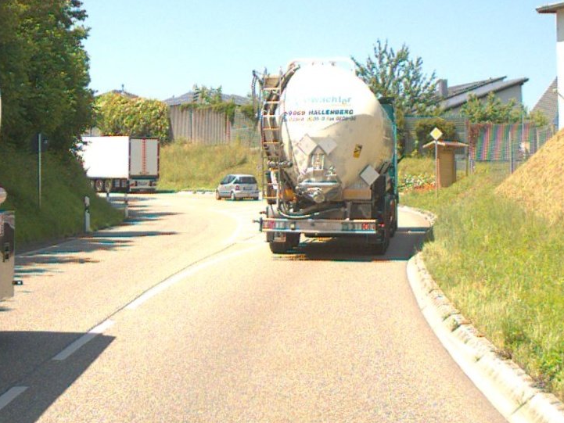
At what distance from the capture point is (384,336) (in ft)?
41.4

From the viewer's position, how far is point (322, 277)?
810 inches

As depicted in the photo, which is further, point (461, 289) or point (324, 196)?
point (324, 196)

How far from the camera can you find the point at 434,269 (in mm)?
18941

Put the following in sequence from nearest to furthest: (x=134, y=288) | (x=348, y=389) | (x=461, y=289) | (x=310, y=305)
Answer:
(x=348, y=389), (x=461, y=289), (x=310, y=305), (x=134, y=288)

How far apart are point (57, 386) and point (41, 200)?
30.6 meters

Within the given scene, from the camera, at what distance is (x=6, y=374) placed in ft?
32.5

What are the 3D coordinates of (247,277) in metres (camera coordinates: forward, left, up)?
(20.53, 0.56, -1.01)

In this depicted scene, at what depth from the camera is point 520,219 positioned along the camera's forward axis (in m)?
22.6

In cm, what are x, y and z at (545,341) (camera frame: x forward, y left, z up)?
(965, -197, -93)

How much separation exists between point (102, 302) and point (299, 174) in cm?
936

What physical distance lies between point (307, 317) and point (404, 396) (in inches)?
204

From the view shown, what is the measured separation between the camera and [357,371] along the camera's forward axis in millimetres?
10407

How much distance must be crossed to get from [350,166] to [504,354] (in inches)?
591

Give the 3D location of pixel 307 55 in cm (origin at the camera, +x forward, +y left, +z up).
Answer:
(2518, -49, 296)

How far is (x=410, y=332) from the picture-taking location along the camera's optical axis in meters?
12.8

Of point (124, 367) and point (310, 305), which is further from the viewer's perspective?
point (310, 305)

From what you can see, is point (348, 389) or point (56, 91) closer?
point (348, 389)

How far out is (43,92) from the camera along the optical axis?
44781 mm

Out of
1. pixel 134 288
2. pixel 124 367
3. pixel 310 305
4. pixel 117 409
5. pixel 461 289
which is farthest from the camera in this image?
pixel 134 288

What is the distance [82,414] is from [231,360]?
2.88 metres

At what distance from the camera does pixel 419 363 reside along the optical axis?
35.4 ft

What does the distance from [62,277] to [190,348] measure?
8784mm
